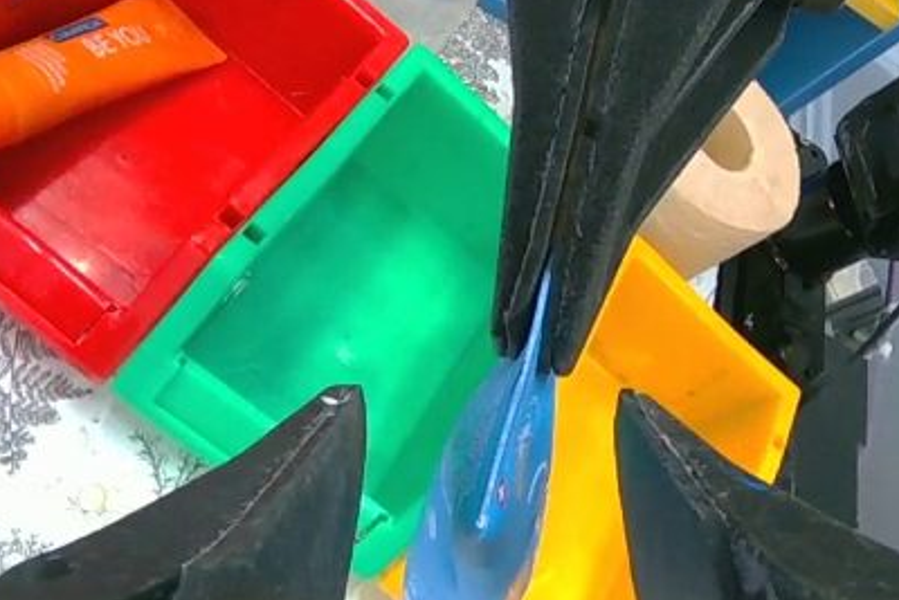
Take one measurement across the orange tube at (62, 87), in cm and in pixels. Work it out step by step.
Physical size ≈ 3.0 cm
Opposite edges: (43, 37), (74, 115)
Size in pixels = √((74 - 43)² + (115 - 37)²) = 84 px
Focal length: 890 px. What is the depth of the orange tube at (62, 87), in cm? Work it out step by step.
Depth = focal length × physical size / size in pixels = 890 × 3.0 / 84 = 31.8 cm
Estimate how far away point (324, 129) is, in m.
0.33
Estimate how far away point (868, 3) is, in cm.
47.4
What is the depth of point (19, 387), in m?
0.32
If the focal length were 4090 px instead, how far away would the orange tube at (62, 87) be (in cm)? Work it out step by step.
Depth = focal length × physical size / size in pixels = 4090 × 3.0 / 84 = 146.1 cm
